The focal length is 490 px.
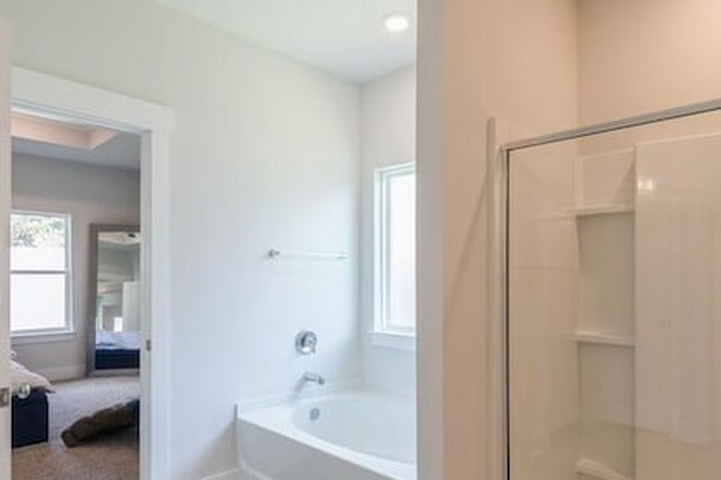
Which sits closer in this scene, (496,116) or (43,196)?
(496,116)

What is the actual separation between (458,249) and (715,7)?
4.91 feet

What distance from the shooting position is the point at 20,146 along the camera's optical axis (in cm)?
512

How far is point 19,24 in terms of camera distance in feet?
6.97

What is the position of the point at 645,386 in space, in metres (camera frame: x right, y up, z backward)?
(1.15, -0.59, -1.93)

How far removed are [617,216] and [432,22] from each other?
3.76 ft

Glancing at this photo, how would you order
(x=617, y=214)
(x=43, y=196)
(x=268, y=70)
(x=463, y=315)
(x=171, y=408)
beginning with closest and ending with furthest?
(x=463, y=315), (x=617, y=214), (x=171, y=408), (x=268, y=70), (x=43, y=196)

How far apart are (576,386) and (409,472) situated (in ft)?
2.67

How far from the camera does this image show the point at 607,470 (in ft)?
6.55

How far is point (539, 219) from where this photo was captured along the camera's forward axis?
6.26 ft

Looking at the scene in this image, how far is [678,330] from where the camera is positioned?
6.11 feet

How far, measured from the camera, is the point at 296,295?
10.2ft

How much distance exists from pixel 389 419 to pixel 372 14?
2.40 meters

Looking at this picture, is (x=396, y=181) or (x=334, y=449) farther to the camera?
(x=396, y=181)

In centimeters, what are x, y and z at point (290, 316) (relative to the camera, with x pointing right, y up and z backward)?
(-45, -50, -308)

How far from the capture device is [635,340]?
1970 millimetres

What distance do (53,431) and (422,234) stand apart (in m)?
3.84

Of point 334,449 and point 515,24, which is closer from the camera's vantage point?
point 515,24

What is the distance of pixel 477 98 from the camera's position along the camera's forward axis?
1.70 metres

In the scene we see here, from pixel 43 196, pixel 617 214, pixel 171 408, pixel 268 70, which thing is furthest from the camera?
pixel 43 196

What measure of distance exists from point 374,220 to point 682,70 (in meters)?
1.94

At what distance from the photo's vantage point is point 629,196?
6.64 feet

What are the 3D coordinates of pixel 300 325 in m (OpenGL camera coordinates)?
(-0.39, -0.56, -3.13)
